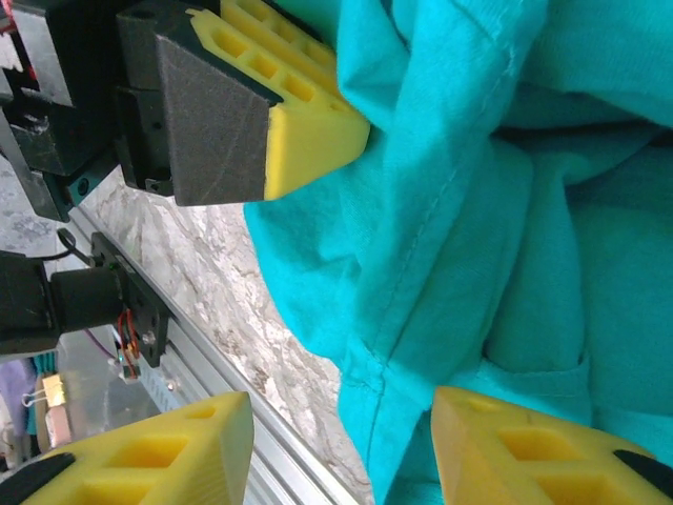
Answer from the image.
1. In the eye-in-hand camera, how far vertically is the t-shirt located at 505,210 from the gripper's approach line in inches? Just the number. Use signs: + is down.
-1.4
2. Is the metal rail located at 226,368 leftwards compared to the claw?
Yes.
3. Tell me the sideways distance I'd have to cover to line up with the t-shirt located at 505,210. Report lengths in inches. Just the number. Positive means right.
+1.7
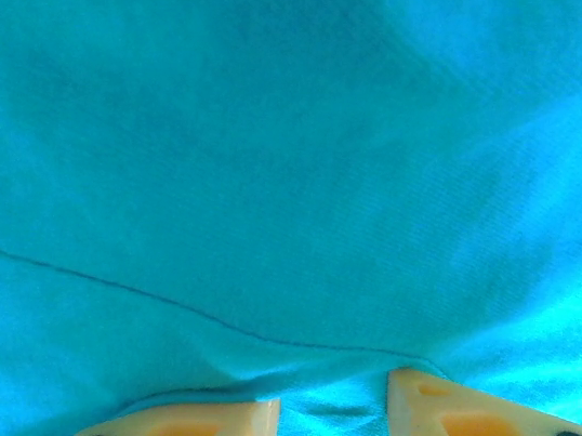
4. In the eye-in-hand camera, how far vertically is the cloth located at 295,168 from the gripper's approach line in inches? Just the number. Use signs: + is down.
-2.1
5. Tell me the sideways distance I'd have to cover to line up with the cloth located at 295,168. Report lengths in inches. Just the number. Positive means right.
-0.2
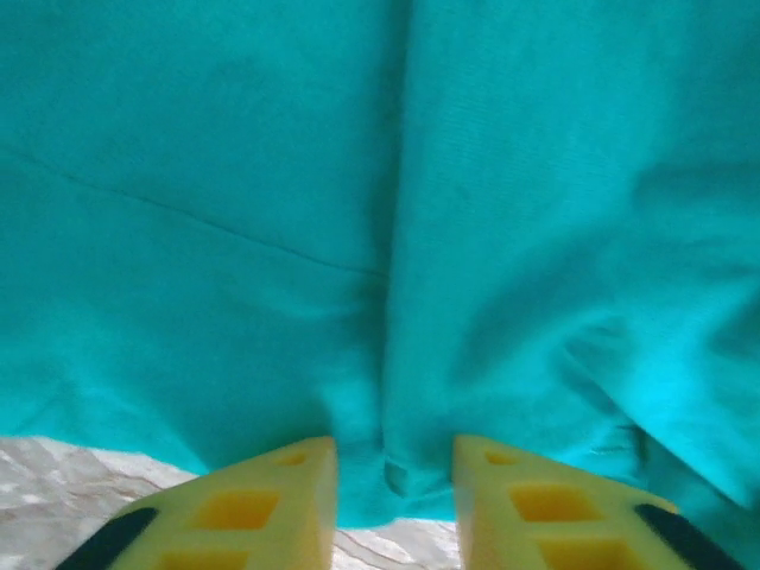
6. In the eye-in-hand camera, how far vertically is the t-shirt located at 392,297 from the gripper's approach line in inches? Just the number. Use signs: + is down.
-1.4
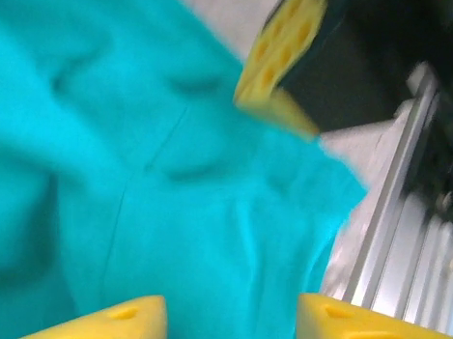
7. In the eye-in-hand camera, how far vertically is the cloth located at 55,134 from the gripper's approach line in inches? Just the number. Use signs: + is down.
-0.4
